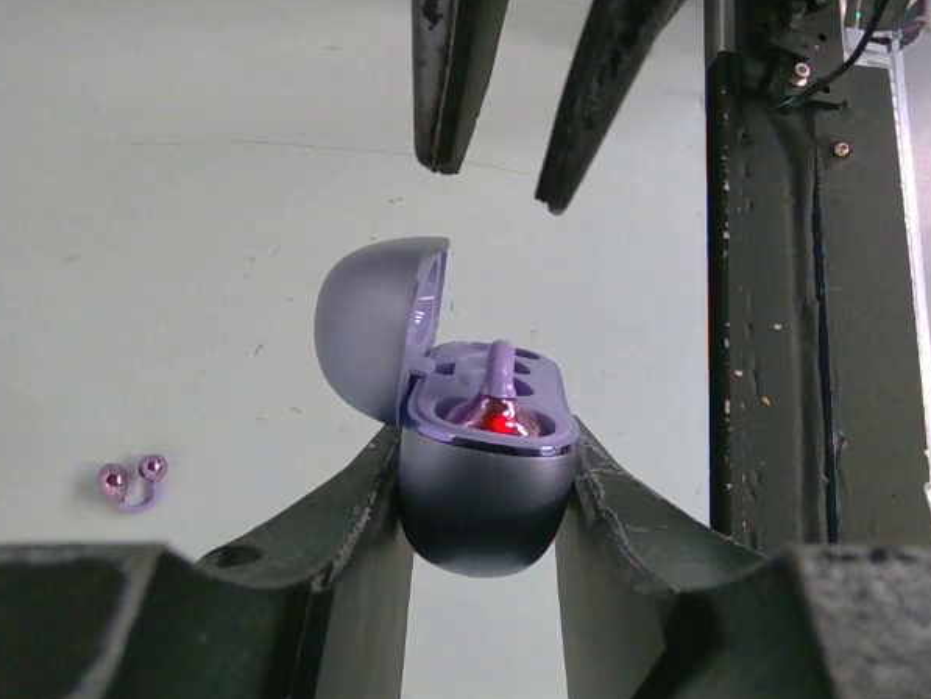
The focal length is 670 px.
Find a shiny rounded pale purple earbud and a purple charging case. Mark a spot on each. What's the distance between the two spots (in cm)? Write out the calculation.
Shiny rounded pale purple earbud: pixel (114, 481), depth ≈ 31.4 cm
Purple charging case: pixel (481, 481), depth ≈ 9.7 cm
Offset in the image plane ≈ 18.4 cm
Depth offset = 31.4 − 9.7 = 21.7 cm
Total distance = √(offset in the image plane² + depth offset²) = √(18.4² + 21.7²) = 28.5 cm
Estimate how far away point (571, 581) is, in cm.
12.3
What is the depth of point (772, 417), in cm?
37.0
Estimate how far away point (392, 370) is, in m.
0.101
